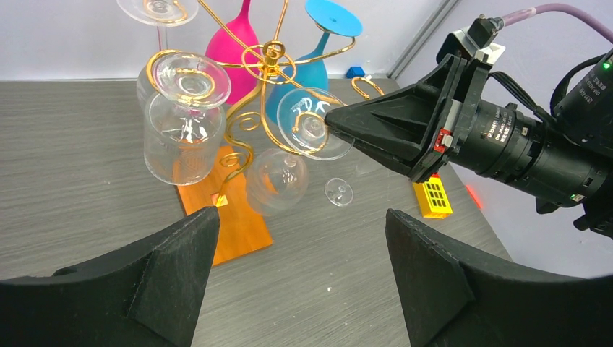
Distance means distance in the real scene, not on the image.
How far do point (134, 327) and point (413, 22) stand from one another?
974 mm

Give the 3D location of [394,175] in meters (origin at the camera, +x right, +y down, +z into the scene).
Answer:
(0.217, 0.003, 0.771)

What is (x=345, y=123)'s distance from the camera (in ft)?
0.84

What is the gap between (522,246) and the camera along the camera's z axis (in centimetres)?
79.1

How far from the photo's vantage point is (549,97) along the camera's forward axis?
689mm

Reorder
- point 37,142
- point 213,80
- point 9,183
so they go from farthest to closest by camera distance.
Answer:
point 37,142 > point 9,183 > point 213,80

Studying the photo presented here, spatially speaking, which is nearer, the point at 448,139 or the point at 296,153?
the point at 448,139

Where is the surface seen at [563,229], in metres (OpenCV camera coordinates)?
(0.592, 0.128, 0.711)

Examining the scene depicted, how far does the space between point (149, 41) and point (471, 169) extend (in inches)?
23.97

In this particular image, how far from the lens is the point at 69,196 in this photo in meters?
0.47

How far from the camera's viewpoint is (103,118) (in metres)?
0.56

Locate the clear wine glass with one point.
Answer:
(278,181)

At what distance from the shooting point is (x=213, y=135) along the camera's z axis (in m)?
0.28

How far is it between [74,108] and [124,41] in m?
0.15

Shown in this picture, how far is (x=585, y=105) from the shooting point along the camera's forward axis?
0.674ft

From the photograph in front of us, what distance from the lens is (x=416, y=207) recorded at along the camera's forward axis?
745mm

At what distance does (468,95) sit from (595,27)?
9.03 inches

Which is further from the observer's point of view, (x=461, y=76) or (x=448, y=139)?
(x=461, y=76)
